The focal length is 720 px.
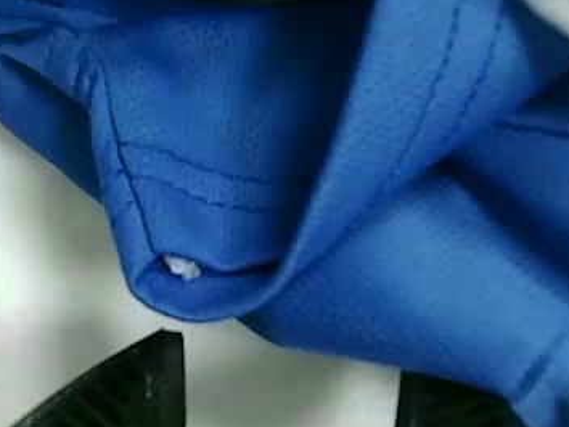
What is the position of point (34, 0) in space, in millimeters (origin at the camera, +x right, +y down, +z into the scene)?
(-47, -40, 137)

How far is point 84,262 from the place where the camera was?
14.8 cm

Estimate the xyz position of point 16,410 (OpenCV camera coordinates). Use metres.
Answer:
(-0.054, 0.040, 0.143)

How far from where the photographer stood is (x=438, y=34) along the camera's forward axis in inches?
3.75

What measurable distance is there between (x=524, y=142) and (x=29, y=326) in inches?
3.94

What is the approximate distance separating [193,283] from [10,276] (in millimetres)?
55

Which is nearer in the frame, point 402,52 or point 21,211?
point 402,52

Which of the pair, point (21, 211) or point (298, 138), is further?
point (21, 211)

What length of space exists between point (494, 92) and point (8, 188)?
0.333 ft

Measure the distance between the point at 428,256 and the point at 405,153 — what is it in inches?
0.64

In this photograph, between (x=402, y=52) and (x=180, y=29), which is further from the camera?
(x=180, y=29)

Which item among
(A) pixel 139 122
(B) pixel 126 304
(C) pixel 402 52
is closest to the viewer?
(C) pixel 402 52

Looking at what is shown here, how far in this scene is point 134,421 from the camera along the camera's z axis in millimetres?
105

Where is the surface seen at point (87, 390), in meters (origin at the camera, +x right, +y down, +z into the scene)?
(-0.030, 0.027, 0.108)

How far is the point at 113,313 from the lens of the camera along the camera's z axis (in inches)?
5.74

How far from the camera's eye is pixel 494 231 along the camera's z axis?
0.354ft

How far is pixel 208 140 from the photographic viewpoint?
119 mm

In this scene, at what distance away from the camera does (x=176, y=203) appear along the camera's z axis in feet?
0.377

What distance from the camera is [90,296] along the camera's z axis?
0.481 ft

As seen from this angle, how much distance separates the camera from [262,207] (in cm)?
11.6

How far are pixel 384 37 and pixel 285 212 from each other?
3.3 centimetres

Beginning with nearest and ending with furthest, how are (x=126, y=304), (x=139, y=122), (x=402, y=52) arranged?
(x=402, y=52) → (x=139, y=122) → (x=126, y=304)
